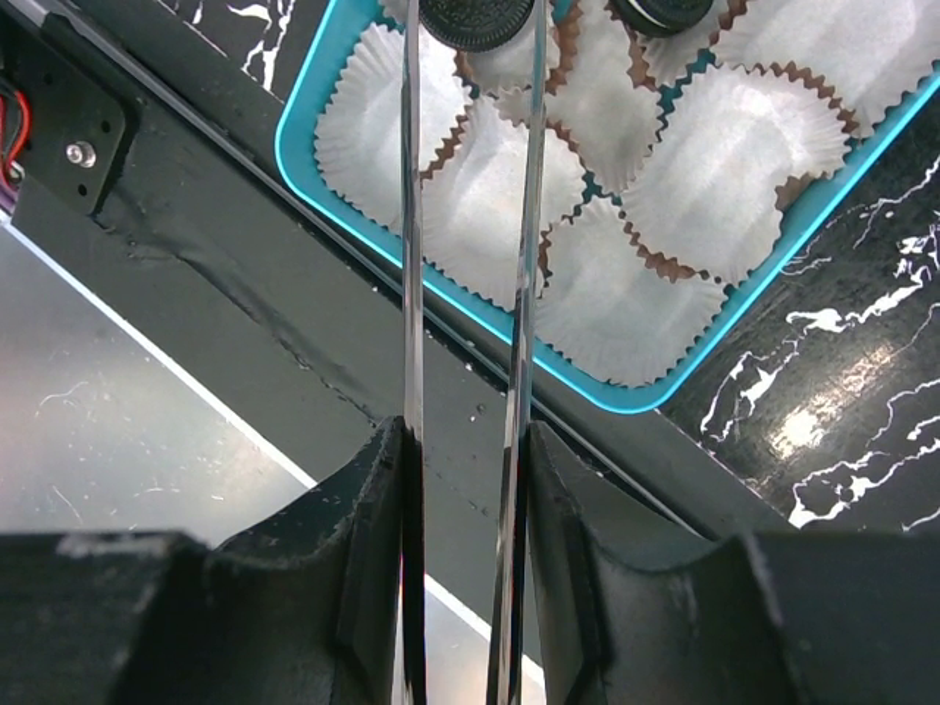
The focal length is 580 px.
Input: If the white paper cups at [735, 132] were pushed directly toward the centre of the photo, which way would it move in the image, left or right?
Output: left
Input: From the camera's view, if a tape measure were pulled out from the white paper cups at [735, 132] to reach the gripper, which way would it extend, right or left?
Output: left
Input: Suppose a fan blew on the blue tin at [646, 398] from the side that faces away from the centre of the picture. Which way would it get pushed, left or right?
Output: left
